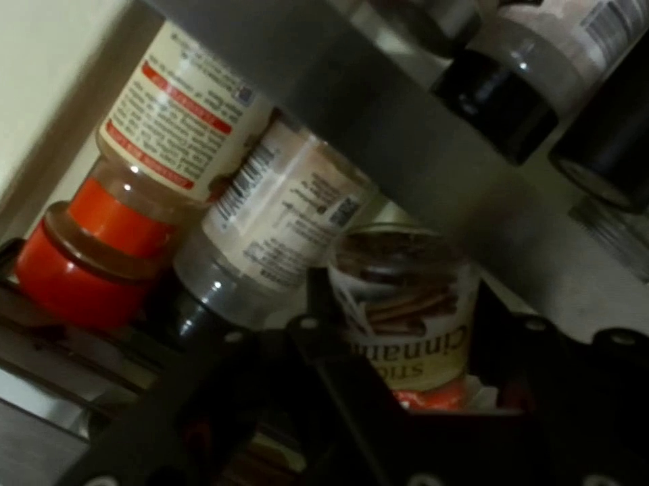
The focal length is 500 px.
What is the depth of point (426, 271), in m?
0.134
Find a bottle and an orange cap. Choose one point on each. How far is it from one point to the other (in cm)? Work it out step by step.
Bottle: at (185, 122), depth ≈ 14.5 cm
Orange cap: at (92, 301), depth ≈ 16.1 cm
Gap across the image ≈ 6.4 cm
Depth gap = 16.1 - 14.5 = 1.6 cm
Straight-line distance = √(gap across the image² + depth gap²) = √(6.4² + 1.6²) = 6.6 cm
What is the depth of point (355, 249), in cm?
14.5
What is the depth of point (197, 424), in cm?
9.3
